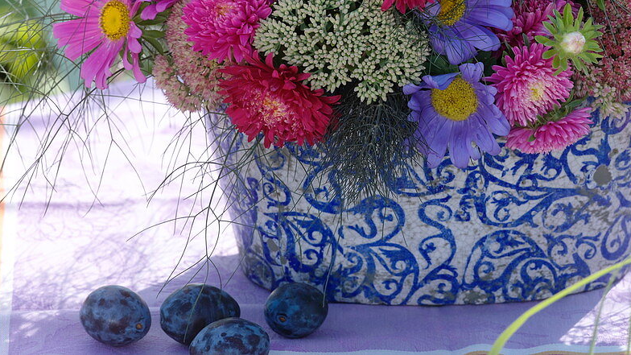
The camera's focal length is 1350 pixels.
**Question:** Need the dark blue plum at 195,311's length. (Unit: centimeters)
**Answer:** 4.1

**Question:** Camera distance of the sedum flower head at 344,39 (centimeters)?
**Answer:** 67.2

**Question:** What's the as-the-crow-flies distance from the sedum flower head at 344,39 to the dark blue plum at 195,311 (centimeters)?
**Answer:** 17.3

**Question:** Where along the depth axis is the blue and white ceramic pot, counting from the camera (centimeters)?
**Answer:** 74.3

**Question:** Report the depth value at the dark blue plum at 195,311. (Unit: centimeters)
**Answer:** 71.9

